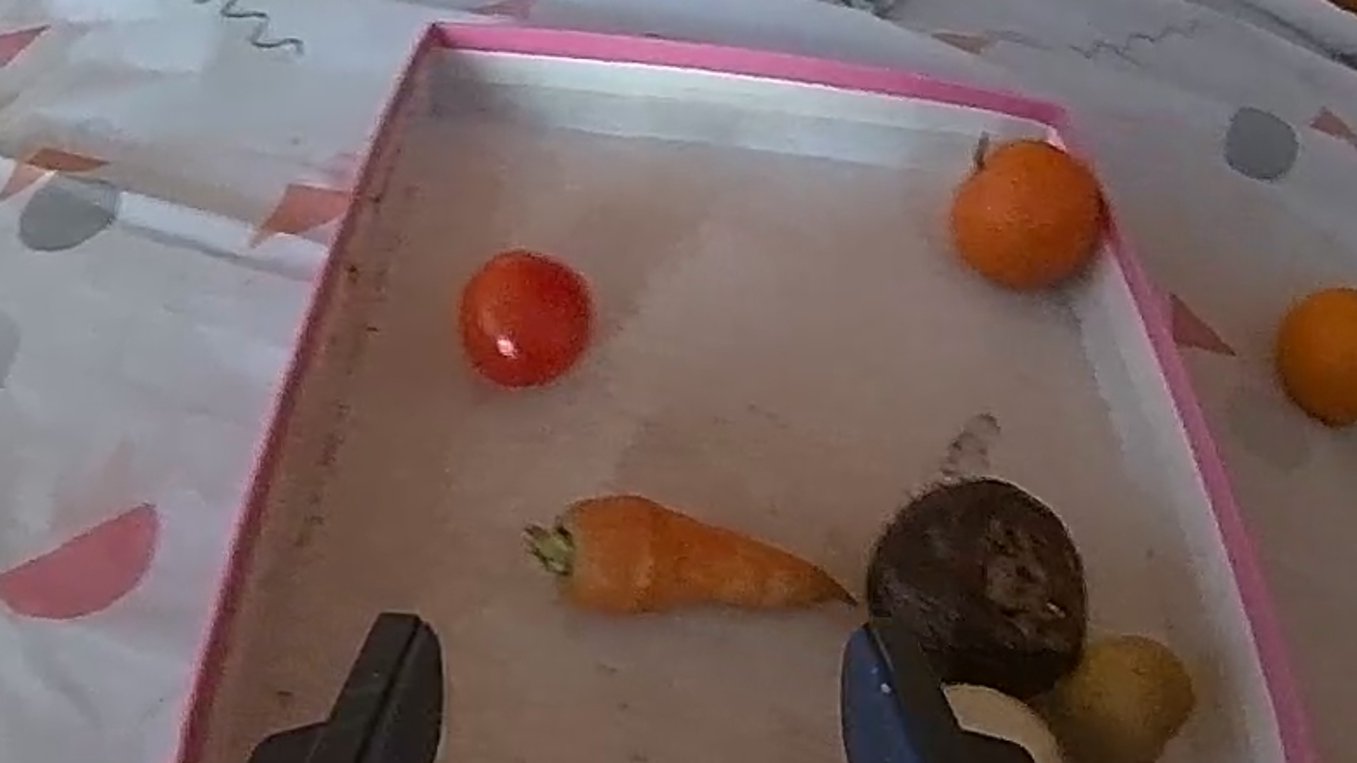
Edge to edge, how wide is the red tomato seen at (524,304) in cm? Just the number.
3

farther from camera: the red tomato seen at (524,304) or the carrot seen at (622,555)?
red tomato

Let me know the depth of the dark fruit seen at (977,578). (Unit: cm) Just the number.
18

